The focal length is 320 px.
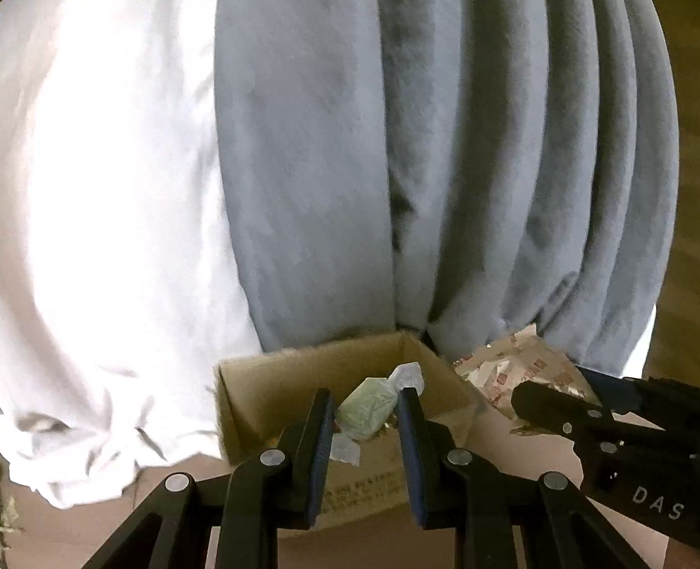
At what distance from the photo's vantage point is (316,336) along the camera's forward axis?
36.4 cm

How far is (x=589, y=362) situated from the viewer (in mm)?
468

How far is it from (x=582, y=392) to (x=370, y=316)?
24.6 centimetres

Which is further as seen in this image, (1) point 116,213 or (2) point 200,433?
(2) point 200,433

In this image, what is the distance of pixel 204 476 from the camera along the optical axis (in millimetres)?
327

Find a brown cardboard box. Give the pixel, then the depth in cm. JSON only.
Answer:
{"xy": [265, 384], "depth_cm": 34.1}

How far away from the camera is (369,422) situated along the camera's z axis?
115 mm

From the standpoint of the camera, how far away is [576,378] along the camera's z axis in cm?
13.8

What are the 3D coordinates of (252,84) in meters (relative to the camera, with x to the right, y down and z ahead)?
(-0.093, -0.192, 0.252)

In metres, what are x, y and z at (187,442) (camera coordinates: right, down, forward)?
(-0.228, 0.211, 0.362)

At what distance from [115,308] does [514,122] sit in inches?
16.01

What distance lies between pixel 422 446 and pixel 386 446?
17.9cm

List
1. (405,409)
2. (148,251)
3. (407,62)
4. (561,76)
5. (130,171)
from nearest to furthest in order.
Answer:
1. (405,409)
2. (130,171)
3. (148,251)
4. (407,62)
5. (561,76)

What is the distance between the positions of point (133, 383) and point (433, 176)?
1.344 feet

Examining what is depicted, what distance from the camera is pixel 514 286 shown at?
0.420 m

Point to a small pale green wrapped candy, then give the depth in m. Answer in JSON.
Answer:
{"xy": [369, 413], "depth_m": 0.117}

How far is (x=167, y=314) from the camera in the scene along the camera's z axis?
0.255 meters

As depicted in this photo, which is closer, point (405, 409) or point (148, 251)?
point (405, 409)

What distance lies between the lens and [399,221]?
31.2 centimetres
